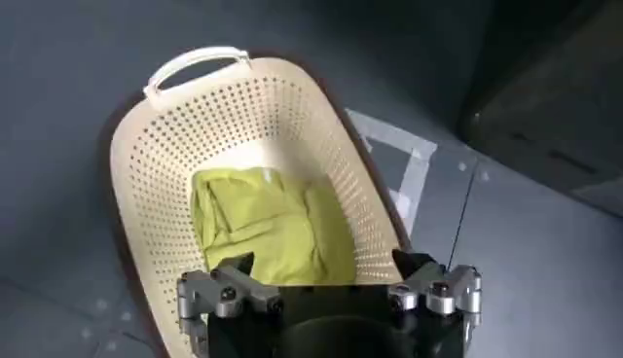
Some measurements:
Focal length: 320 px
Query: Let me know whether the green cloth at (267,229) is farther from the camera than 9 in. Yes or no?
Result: yes
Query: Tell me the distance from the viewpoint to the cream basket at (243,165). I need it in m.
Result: 0.615 m or so.
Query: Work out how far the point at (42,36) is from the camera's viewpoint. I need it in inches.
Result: The depth is 26.9 in.
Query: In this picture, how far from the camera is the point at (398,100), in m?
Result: The camera is 0.686 m from the point at (398,100).
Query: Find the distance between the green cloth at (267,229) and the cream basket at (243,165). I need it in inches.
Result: Close to 5.5 in.
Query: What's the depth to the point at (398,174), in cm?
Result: I'd say 64.0 cm.
